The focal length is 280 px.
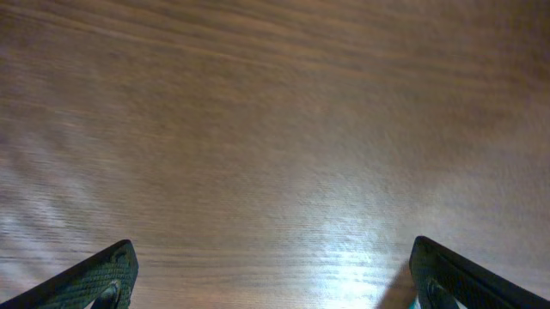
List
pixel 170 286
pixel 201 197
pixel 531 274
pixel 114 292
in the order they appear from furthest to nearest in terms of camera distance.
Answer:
1. pixel 531 274
2. pixel 170 286
3. pixel 201 197
4. pixel 114 292

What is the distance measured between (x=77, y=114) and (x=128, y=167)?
4.2 centimetres

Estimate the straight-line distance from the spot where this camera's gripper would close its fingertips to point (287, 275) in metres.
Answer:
0.142

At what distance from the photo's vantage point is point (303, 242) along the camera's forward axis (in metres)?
0.212

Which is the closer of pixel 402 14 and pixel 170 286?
pixel 402 14

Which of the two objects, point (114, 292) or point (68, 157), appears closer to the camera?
point (114, 292)

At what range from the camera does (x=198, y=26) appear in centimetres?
15.4

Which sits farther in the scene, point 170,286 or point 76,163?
point 170,286

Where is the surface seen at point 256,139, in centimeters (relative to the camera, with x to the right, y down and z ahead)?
(-1.2, -1.0, 18.0)

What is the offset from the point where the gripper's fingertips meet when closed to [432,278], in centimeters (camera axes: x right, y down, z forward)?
(4.8, 0.3, -1.2)

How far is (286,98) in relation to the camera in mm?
173

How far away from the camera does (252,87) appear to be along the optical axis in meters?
0.169

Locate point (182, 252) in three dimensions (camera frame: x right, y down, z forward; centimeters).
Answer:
(-6.9, 7.2, 20.6)

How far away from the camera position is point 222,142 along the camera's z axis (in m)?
0.179

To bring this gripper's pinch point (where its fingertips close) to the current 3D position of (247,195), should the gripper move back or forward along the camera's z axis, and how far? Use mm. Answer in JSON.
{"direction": "forward", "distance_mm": 99}

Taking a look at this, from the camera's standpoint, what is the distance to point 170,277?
0.697ft

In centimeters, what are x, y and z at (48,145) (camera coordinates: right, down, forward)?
(-13.9, -0.6, 16.9)

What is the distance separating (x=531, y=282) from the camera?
9.93 inches

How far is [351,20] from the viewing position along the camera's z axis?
16.1cm

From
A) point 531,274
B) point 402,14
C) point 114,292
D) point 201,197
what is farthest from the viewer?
point 531,274

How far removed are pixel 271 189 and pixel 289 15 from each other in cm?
11.0

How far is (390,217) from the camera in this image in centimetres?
21.2

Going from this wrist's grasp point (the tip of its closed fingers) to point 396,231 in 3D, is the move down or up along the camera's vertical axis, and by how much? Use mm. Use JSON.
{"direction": "down", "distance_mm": 26}

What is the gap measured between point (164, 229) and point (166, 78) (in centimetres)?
10.5

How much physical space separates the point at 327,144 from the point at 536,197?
18.0cm

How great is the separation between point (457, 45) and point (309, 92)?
96mm

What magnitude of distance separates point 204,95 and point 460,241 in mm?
229
